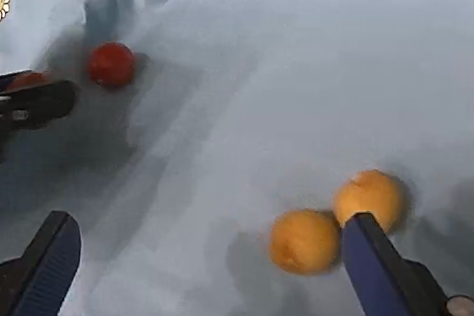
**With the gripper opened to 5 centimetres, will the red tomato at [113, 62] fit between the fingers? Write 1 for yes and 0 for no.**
1

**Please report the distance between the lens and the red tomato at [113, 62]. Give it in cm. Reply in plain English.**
Maybe 25.6 centimetres.

